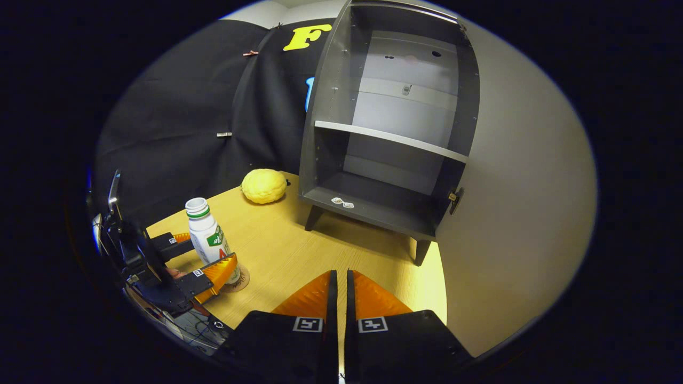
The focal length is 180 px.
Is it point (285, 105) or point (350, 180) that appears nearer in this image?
point (350, 180)

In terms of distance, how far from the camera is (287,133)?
0.75 m

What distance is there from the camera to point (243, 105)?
70.2 cm

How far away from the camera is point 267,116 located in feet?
2.43

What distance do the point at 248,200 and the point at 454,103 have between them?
0.82 metres

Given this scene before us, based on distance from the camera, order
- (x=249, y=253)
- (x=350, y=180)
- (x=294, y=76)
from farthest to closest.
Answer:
1. (x=294, y=76)
2. (x=350, y=180)
3. (x=249, y=253)

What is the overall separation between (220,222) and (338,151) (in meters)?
0.46

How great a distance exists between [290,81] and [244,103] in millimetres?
300

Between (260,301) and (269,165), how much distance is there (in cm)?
77.1

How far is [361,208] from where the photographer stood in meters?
0.41

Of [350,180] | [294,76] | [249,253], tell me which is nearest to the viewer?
[249,253]

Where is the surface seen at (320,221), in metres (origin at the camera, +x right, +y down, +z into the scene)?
(-0.071, 0.090, 0.532)

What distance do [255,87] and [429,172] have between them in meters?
1.01

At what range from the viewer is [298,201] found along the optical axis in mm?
607

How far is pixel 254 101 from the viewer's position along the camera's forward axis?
724 mm

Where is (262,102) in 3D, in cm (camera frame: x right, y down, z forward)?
(-43.3, -57.3, 71.5)

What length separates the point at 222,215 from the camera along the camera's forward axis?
455mm

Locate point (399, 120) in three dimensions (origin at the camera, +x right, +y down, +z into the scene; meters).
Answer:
(0.186, -0.282, 0.485)

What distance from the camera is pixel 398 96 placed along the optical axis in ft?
1.49

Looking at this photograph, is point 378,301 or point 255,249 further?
point 255,249

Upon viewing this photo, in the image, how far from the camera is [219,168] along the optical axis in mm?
732

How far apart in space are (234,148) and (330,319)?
102.2cm
